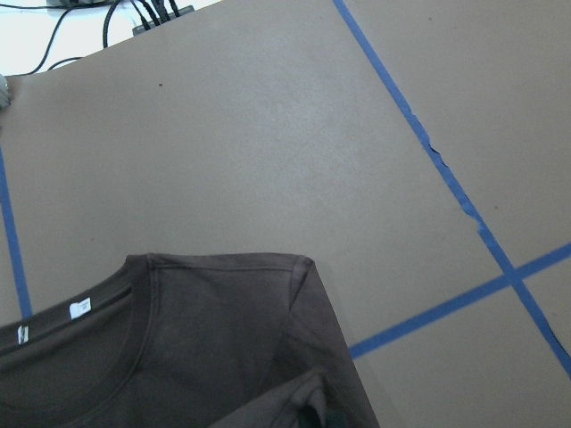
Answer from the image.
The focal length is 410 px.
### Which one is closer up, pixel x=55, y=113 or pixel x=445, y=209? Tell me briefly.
pixel x=445, y=209

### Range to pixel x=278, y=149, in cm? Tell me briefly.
Maybe 40 centimetres.

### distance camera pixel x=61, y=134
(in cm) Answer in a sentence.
Pixel x=61, y=134 sits about 43 centimetres away.

